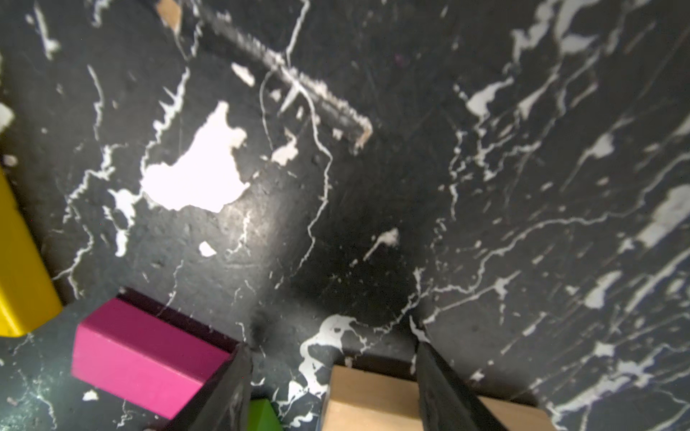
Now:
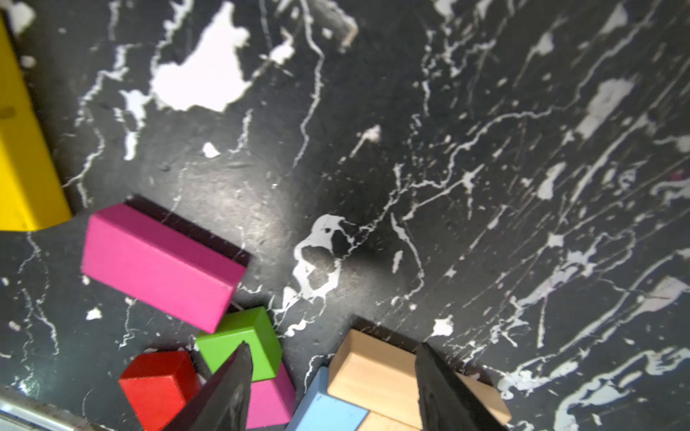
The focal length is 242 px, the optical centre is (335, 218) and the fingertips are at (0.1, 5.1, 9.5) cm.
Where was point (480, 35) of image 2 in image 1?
[521, 136]
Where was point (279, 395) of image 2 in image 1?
out of view
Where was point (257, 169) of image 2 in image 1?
[258, 269]
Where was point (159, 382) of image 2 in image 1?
out of view
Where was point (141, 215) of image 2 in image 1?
[134, 310]
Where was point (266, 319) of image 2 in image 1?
[270, 410]
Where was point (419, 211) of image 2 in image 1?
[442, 315]
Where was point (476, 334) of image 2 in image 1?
out of view
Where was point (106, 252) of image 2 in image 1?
[95, 357]
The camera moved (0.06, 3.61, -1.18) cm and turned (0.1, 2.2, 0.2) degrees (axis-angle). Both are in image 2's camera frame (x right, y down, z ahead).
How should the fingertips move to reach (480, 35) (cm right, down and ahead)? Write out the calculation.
Match in image 1: (521, 136)
Lens distortion: small
With the camera's turn undone = (521, 136) rotated by (-0.1, -2.2, -0.2) degrees = (506, 138)
Disparity in y = 138 − 35 = 103 px
Pixels from centre = 138 − 218 = -80 px
Depth = (focal length × move down − pixels from centre × move ahead) / disparity = (242 × 3.61 − (-80) × (-1.18)) / 103 = (873.62 − 94.4) / 103 = 779.22 / 103 = 7.6 cm
Right of the camera ≈ 4.6 cm
Down from the camera ≈ -5.4 cm
Offset = (right, down, depth) − fingertips = (4.6, -5.4, 7.6) − (0.1, 5.1, 9.5) = (4.5, -10.5, -1.9) cm
Between the fingers? no
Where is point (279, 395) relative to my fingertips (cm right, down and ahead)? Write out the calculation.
Match in image 1: out of view, so can't triangulate
Depth by eye ≈ 12.3 cm
Right of the camera ≈ -2.8 cm
Down from the camera ≈ 8.4 cm
Offset = (right, down, depth) − fingertips = (-2.8, 8.4, 12.3) − (0.1, 5.1, 9.5) = (-2.9, 3.3, 2.8) cm
Between the fingers? no
